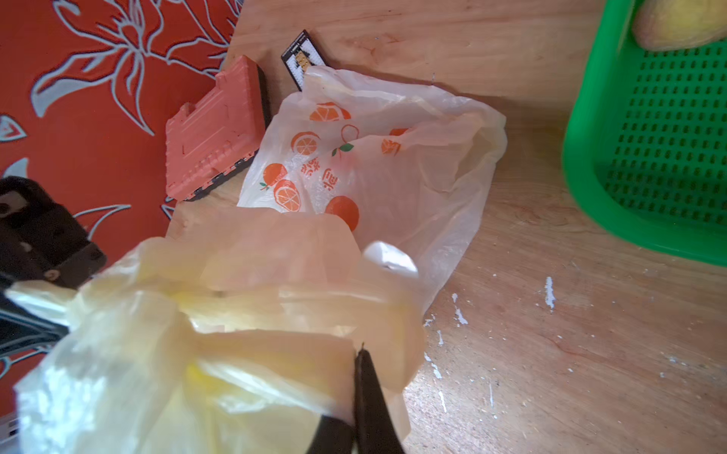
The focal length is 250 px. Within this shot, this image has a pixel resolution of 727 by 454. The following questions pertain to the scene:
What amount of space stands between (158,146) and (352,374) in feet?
2.414

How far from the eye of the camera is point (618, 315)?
0.760 ft

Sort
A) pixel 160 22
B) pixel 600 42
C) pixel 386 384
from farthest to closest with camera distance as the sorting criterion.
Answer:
pixel 160 22, pixel 600 42, pixel 386 384

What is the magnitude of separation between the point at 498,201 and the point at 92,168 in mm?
745

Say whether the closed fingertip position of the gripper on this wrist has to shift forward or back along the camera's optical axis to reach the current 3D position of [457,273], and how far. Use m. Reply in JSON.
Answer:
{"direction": "forward", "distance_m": 0.205}

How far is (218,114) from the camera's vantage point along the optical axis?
0.494 m

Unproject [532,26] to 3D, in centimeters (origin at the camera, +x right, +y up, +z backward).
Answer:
(21.6, 22.1, -30.9)

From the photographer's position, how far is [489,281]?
28.4 cm

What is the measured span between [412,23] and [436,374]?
460mm

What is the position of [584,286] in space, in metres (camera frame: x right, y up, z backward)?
(0.222, -0.059, -0.246)

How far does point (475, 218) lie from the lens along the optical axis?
29.9cm

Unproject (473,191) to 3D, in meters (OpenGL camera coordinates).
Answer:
(0.140, 0.033, -0.302)

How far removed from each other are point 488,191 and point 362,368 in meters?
0.276

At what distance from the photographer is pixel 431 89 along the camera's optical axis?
342mm

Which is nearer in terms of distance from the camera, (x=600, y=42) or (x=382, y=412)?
(x=382, y=412)

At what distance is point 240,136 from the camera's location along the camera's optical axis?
44.9 centimetres

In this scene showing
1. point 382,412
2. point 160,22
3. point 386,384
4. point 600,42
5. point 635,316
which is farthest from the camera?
point 160,22

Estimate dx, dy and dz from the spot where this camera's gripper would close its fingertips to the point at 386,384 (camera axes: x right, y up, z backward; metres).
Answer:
(0.017, -0.038, -0.053)

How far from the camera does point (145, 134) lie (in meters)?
0.581

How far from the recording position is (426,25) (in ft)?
1.246

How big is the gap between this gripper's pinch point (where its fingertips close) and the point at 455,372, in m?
0.243

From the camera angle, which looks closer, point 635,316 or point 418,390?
point 635,316

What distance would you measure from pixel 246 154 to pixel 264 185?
0.077 meters

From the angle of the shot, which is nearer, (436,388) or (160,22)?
(436,388)

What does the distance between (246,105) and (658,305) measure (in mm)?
581

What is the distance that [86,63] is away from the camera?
48.1cm

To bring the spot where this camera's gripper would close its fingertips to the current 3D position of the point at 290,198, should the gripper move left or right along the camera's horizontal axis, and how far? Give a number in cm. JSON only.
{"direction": "left", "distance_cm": 10.6}
